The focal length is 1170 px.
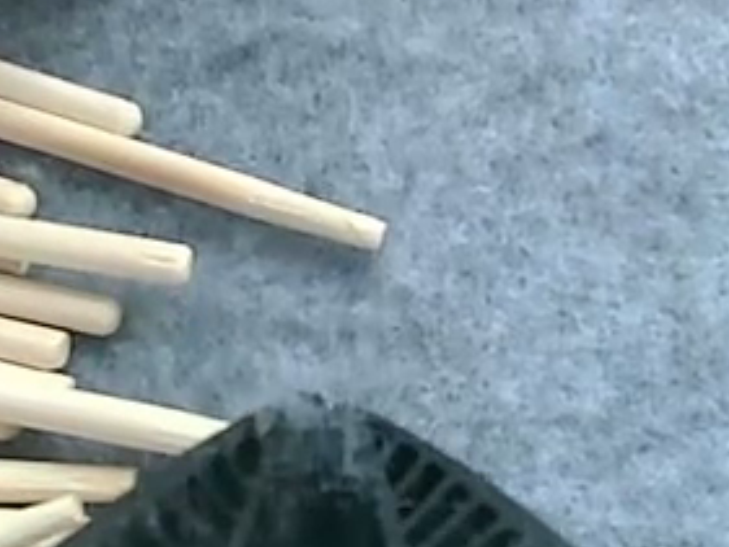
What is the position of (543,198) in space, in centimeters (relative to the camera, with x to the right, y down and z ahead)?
(2.6, -1.1, 17.0)

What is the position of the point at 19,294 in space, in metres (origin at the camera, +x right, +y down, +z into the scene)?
(-0.047, 0.003, 0.160)

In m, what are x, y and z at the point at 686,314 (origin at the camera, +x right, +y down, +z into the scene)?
(0.045, 0.006, 0.165)

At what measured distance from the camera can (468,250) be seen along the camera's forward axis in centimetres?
16.7

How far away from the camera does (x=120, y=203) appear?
0.17 metres

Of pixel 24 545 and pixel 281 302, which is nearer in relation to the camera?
pixel 24 545

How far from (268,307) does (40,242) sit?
0.03 meters

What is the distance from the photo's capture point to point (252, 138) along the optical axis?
0.17m

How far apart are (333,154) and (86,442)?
53mm

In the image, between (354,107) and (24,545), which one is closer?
(24,545)

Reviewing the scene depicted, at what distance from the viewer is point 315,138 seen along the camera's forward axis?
0.565 feet

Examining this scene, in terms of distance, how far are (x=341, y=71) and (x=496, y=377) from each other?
52mm

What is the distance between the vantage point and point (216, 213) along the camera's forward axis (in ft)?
0.55

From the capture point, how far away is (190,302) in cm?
16.5

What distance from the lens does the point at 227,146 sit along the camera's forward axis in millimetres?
172

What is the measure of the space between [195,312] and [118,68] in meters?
0.04

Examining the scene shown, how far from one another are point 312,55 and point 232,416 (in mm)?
56

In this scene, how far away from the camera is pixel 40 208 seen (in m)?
0.17

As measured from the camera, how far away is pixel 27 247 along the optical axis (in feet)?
0.52

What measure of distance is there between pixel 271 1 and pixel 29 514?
8.4 centimetres
